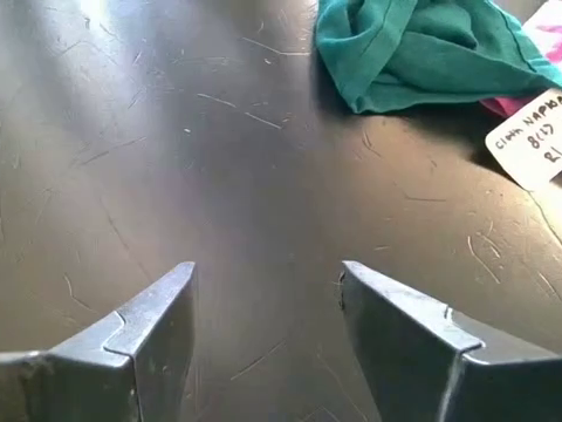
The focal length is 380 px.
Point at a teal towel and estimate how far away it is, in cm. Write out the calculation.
Location: (413, 52)
Edges: (322, 56), (542, 56)
Span in the image = 542 - 322 = 220 px
Actual span ≈ 11.6 cm
Depth = focal length · actual span / span in the image = 380 · 11.6 / 220 = 20.0 cm
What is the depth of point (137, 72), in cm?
21.4
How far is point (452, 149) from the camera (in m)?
0.191
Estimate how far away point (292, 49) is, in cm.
22.7
